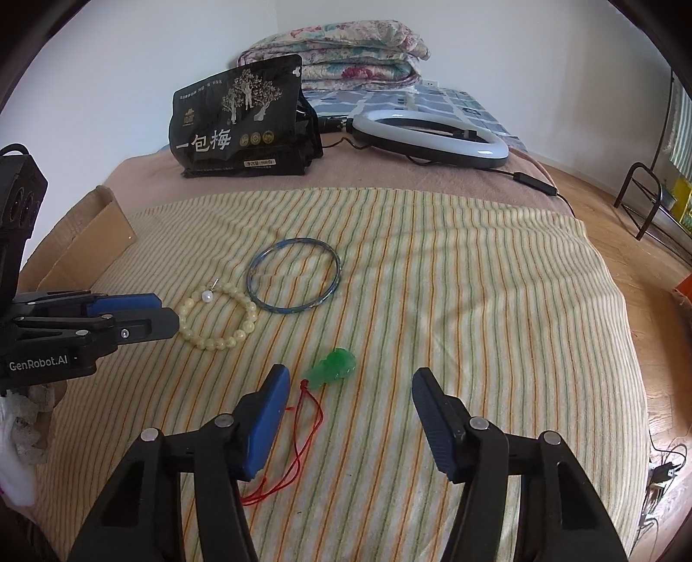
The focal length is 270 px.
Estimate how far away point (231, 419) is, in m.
0.073
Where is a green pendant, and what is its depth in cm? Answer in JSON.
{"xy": [333, 365], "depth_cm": 14.5}
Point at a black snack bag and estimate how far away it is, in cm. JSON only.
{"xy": [242, 126], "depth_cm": 26.4}
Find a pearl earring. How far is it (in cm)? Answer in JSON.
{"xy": [208, 296], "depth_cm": 17.6}
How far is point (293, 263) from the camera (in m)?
0.192
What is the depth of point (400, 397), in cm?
13.4
